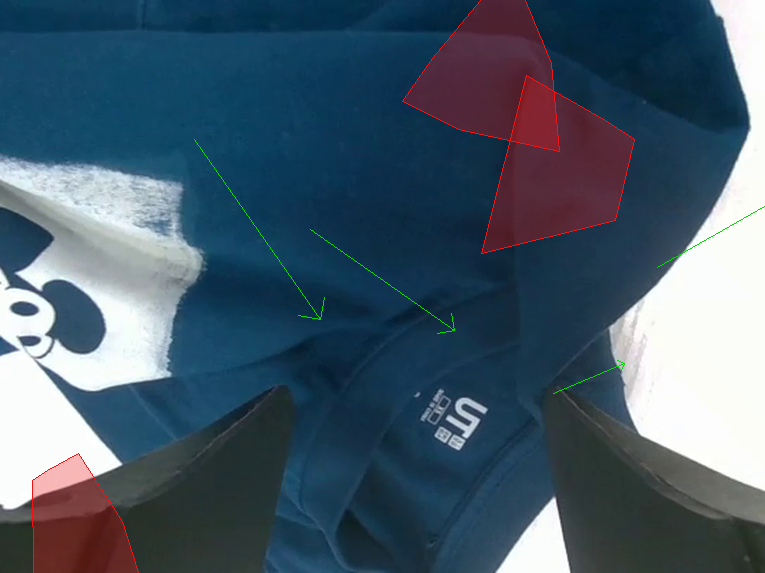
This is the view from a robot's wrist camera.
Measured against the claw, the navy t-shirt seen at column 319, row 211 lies left.
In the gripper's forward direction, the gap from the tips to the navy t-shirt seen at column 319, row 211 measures 5.7 centimetres.
